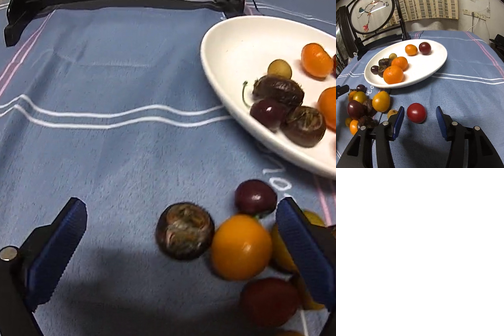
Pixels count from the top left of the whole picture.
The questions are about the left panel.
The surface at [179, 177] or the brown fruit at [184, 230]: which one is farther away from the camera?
the surface at [179, 177]
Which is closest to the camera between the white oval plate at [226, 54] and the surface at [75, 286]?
the surface at [75, 286]
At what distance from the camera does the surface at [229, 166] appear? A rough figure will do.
approximately 185 mm
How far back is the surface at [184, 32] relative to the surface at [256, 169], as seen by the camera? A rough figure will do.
approximately 114 mm
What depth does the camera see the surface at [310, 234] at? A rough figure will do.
approximately 81 mm
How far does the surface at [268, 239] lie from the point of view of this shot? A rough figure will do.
approximately 131 mm
